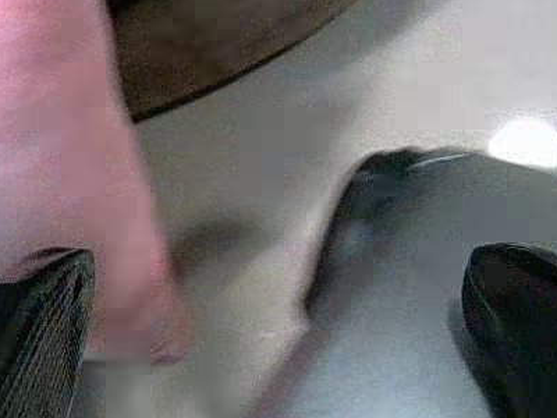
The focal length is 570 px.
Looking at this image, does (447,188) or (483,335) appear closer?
(483,335)

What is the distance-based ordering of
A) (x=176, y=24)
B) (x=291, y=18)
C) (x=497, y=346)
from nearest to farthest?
(x=497, y=346), (x=176, y=24), (x=291, y=18)

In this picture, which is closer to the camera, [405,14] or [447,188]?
[447,188]

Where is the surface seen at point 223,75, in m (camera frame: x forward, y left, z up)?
(0.517, 0.052, 0.121)

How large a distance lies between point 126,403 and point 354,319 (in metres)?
0.398

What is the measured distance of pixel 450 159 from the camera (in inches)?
6.50

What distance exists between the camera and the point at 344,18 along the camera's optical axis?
0.549 m

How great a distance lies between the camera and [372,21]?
54.1 cm

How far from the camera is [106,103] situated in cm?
28.9

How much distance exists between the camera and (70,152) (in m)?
0.273

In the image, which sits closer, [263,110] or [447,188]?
[447,188]

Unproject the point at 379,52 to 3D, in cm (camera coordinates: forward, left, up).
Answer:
(52.7, -9.1, 14.3)

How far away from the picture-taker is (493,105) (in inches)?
19.01

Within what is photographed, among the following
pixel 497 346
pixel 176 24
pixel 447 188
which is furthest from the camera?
pixel 176 24

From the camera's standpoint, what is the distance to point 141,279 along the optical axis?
1.222ft

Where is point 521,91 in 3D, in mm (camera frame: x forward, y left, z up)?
(482, -199, 97)

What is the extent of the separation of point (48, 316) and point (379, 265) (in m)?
0.076

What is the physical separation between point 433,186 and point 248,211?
34.9cm

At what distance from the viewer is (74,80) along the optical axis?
0.843ft

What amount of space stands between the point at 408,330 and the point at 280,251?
363mm

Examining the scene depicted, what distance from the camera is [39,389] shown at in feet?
0.242

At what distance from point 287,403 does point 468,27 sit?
1.594 feet

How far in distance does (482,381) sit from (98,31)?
23.4 cm
